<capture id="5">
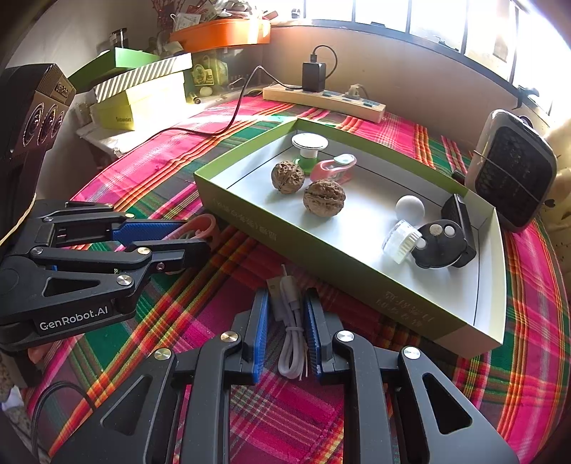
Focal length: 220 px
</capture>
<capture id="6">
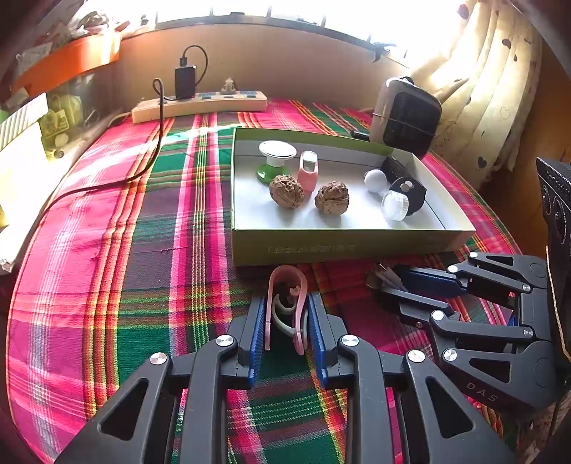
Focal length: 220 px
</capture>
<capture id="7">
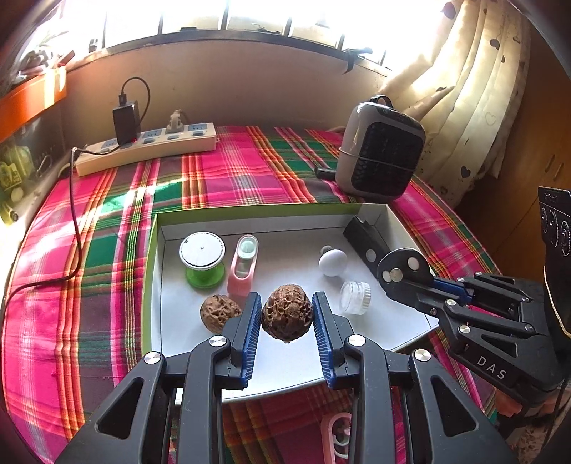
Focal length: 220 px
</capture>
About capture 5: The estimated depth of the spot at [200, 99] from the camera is 44.1 cm.
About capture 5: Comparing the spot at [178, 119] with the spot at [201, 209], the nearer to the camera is the spot at [201, 209].
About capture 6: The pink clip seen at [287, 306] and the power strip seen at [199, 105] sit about 37.0 cm from each other.
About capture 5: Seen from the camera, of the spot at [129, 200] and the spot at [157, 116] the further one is the spot at [157, 116].
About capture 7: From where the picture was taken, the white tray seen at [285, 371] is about 13.5 cm away.
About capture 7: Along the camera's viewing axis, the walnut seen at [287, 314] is 10.4 cm out.
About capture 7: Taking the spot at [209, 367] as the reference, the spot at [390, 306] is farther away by 12.2 cm.
